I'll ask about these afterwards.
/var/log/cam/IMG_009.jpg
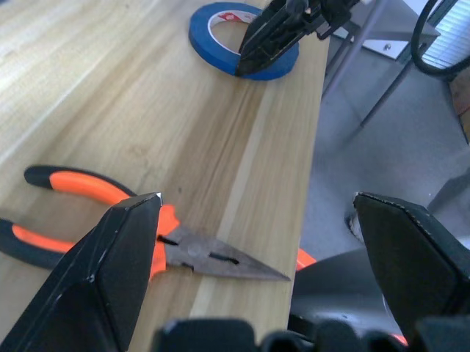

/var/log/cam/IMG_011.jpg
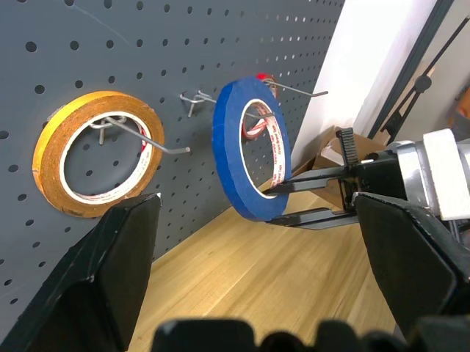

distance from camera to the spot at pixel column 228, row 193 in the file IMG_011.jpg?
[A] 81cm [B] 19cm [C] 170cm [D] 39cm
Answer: B
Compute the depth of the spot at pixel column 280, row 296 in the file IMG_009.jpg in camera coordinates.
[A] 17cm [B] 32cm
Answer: A
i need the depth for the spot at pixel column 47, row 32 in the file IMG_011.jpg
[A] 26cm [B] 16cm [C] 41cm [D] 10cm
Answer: B
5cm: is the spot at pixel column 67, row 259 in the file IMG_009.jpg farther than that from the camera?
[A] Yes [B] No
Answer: A
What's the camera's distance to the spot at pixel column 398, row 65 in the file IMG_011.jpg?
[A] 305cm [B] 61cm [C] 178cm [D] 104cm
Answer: D
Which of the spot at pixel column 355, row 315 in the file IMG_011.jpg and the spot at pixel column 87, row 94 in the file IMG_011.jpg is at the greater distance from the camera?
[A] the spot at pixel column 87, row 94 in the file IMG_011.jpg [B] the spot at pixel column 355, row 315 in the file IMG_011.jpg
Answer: B
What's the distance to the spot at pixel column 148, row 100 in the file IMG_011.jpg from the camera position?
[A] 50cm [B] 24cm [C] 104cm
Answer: B
